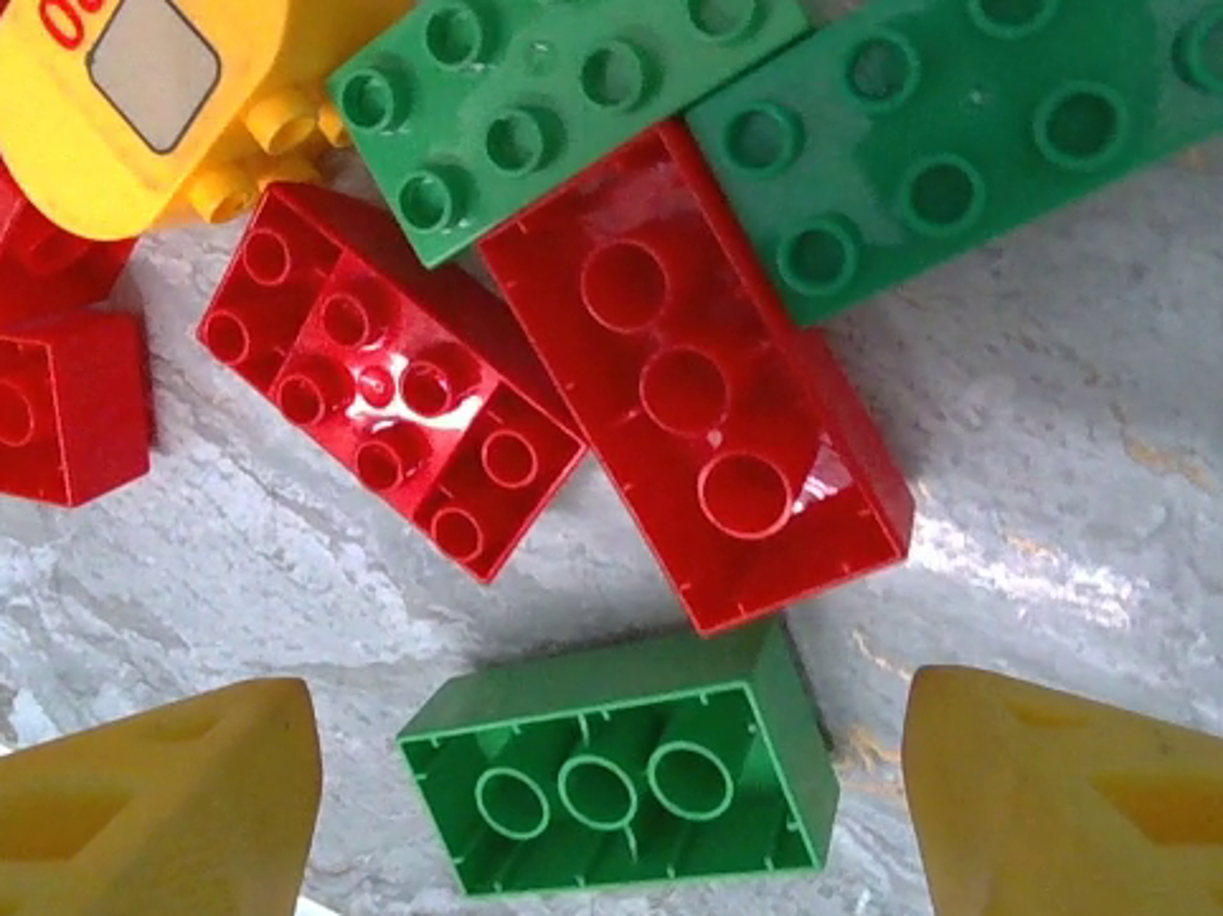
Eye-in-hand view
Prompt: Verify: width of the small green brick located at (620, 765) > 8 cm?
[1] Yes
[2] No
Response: 2

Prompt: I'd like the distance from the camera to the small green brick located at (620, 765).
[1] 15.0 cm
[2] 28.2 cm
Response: 1

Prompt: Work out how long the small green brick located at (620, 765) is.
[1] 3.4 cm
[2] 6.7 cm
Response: 2

